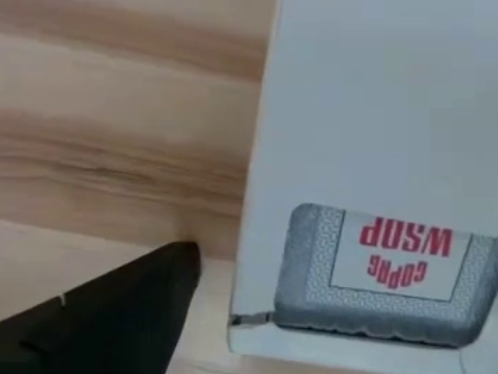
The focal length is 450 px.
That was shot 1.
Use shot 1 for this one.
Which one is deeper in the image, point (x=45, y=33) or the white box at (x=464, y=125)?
Checking the white box at (x=464, y=125) against point (x=45, y=33), the farther from the camera turns out to be point (x=45, y=33).
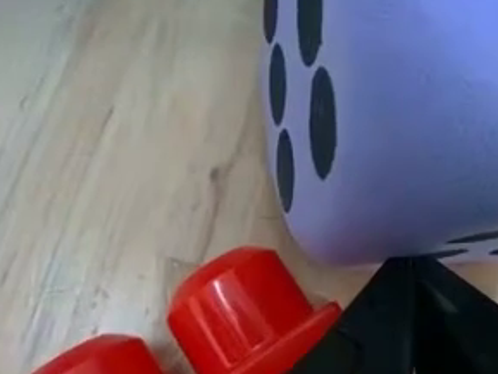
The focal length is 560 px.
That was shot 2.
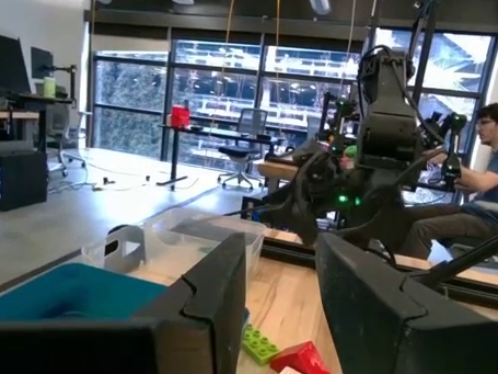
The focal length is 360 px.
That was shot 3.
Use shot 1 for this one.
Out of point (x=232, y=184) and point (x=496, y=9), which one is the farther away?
Of point (x=232, y=184) and point (x=496, y=9), the more distant from the viewpoint is point (x=232, y=184).
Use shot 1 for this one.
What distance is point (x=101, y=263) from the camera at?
Point (x=101, y=263) appears at a camera distance of 10.6 cm.
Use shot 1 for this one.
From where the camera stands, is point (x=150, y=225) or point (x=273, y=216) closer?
Comparing point (x=150, y=225) with point (x=273, y=216), the nearer to the camera is point (x=273, y=216).
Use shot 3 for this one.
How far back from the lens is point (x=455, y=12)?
From the lens, point (x=455, y=12) is about 357.5 cm away.
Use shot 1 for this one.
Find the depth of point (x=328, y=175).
From where the picture was taken, point (x=328, y=175) is about 6.8 cm away.
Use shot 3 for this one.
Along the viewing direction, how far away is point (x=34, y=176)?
The distance from the camera to point (x=34, y=176) is 342.4 cm.
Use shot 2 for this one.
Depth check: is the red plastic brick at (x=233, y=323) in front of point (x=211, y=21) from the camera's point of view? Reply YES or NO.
YES.
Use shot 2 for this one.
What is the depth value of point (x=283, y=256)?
From the lens, point (x=283, y=256) is about 14.0 cm away.
